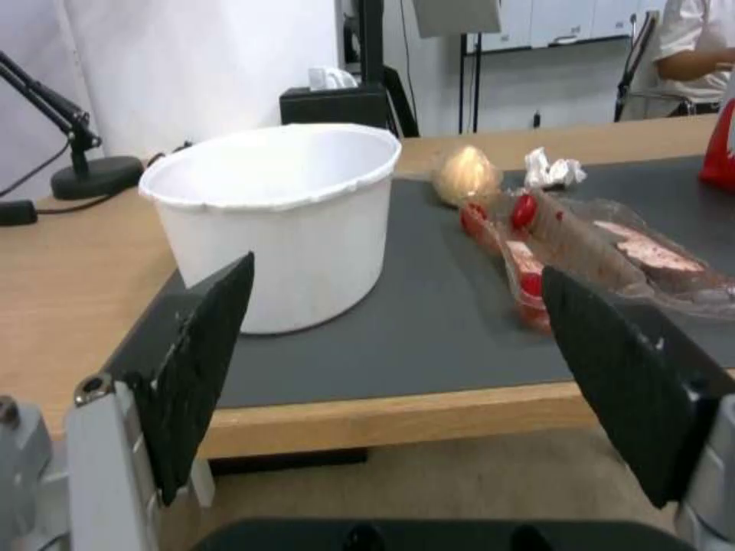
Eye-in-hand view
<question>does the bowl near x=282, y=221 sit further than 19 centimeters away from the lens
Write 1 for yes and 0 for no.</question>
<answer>1</answer>
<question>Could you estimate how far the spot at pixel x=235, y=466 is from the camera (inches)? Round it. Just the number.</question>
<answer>46</answer>
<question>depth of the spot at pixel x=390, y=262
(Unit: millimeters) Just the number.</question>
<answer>381</answer>
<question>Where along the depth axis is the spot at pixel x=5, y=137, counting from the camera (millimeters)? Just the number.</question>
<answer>768</answer>
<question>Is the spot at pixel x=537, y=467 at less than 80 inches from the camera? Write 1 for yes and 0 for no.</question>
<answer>1</answer>
